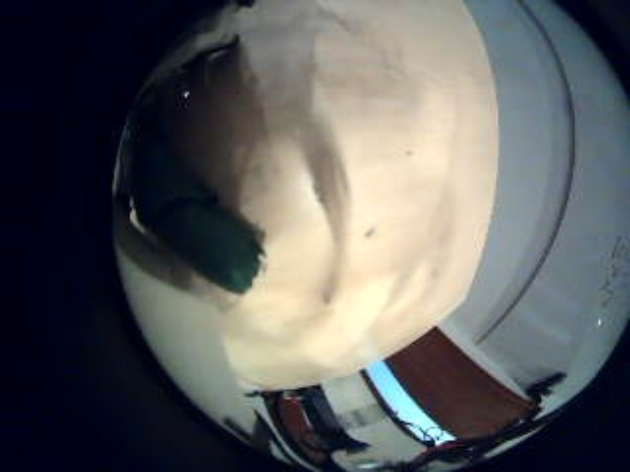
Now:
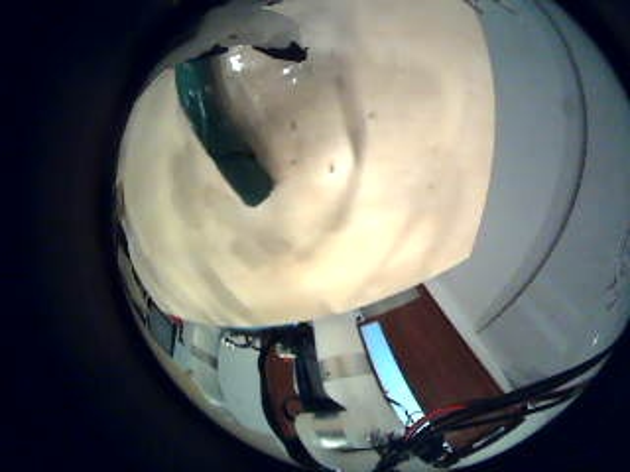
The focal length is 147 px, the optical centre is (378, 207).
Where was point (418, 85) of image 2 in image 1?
[429, 167]
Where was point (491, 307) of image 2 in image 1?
[488, 320]
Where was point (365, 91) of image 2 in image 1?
[359, 198]
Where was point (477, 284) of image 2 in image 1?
[471, 300]
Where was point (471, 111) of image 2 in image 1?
[479, 176]
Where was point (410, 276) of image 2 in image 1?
[413, 336]
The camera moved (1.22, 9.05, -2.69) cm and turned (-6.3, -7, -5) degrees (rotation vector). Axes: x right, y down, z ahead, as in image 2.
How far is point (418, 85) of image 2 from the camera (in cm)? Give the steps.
In image 1: (429, 167)
Lens distortion: too large to triangulate
Estimated depth ≈ 12.3 cm
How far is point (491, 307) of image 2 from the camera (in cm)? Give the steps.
In image 1: (488, 320)
Lens distortion: too large to triangulate
Estimated depth ≈ 73.8 cm
